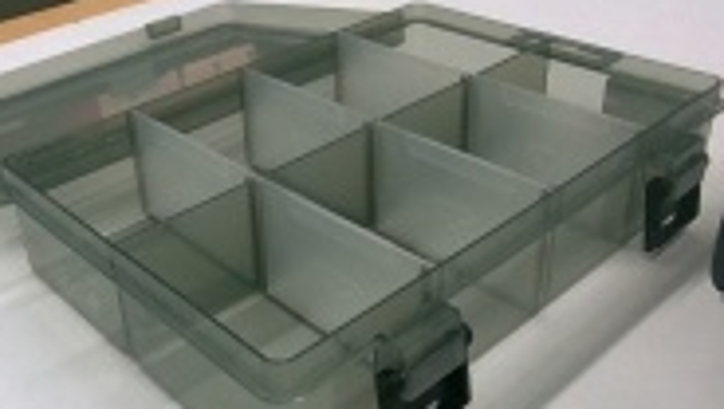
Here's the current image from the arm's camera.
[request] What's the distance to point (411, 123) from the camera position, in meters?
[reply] 0.284
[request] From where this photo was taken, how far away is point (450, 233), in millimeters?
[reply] 260
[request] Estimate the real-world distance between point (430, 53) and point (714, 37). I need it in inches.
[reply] 7.3
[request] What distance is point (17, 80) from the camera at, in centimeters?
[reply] 38.5
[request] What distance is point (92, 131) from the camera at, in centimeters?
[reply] 26.8
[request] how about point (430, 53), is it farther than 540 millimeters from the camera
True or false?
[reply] false
